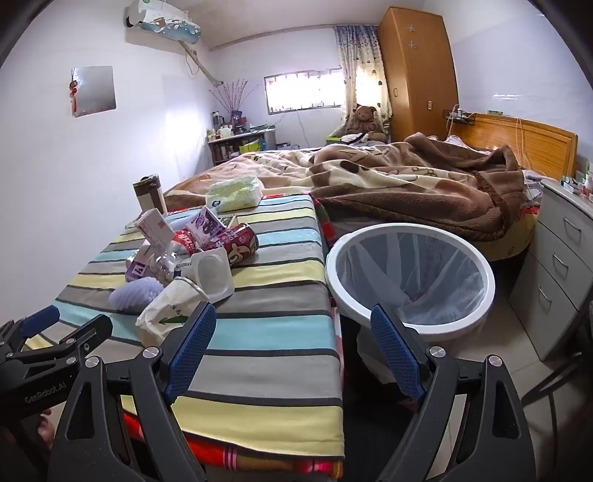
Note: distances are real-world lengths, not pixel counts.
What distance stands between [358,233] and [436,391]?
31.9 centimetres

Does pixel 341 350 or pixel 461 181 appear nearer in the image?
pixel 341 350

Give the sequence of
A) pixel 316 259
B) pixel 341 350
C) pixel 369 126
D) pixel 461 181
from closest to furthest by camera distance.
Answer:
pixel 341 350
pixel 316 259
pixel 461 181
pixel 369 126

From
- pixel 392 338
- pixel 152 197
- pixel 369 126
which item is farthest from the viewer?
pixel 369 126

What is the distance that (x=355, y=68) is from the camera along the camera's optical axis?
1.96 meters

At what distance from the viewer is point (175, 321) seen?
20.9 centimetres

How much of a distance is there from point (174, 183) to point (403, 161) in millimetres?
1828

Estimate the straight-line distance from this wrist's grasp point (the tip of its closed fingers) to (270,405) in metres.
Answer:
0.09

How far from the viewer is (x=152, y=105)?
1391 millimetres

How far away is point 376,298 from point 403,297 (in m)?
0.07

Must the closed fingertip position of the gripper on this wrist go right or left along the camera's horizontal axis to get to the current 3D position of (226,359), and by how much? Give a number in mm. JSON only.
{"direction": "left", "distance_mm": 62}

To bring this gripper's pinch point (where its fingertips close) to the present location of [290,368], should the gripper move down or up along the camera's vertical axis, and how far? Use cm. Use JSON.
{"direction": "down", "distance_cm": 7.0}

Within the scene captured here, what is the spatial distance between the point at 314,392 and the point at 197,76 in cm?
291.9

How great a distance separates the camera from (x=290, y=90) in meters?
2.32

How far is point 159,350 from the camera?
70 millimetres

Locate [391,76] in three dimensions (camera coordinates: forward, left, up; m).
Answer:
(1.739, -1.066, 1.784)

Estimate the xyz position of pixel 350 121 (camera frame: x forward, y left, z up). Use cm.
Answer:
(226.8, -68.0, 142.8)

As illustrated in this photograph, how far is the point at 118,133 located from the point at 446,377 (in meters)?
1.85

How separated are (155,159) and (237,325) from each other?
187.3 cm

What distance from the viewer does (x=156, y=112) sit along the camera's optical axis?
1.46m

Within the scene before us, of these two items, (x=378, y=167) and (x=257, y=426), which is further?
(x=378, y=167)

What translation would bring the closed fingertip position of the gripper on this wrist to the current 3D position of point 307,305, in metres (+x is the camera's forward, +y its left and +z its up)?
(0.117, -0.017, -0.029)

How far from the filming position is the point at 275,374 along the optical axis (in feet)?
0.58

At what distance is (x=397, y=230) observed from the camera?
1.189ft

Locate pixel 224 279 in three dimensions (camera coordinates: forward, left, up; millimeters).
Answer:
(270, 81, -41)

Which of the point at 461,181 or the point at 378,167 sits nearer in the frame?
the point at 461,181

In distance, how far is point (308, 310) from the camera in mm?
240
